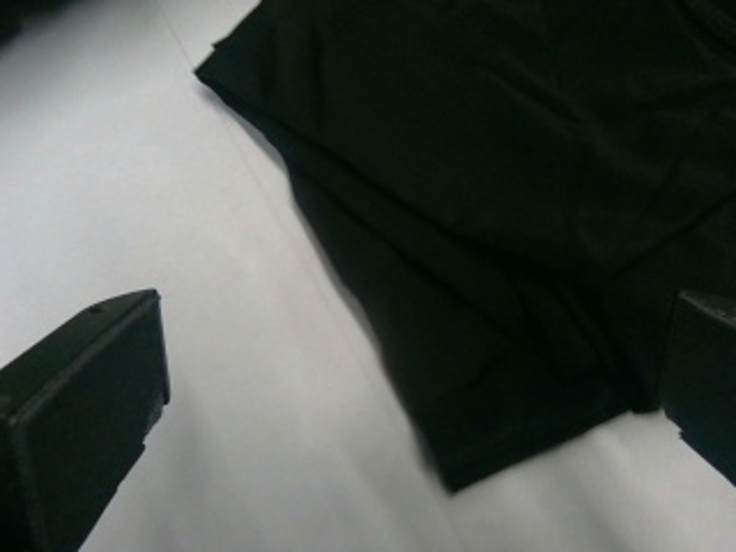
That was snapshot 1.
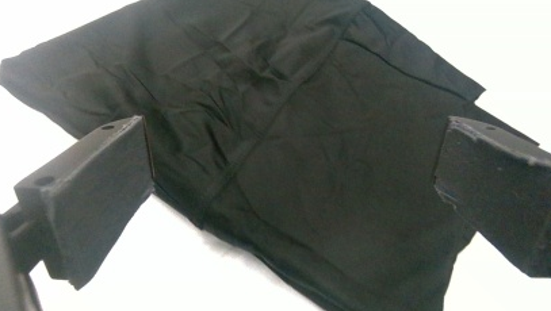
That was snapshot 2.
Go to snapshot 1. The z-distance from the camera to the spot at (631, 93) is 149 millimeters.
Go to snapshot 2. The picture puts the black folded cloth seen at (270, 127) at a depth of 172 millimeters.
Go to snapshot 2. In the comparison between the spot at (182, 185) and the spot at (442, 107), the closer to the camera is the spot at (182, 185).
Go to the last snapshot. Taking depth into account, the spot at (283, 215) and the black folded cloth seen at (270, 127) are 53 millimeters apart.
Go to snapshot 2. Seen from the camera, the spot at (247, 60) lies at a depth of 198 millimeters.
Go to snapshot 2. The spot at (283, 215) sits 147 millimeters from the camera.
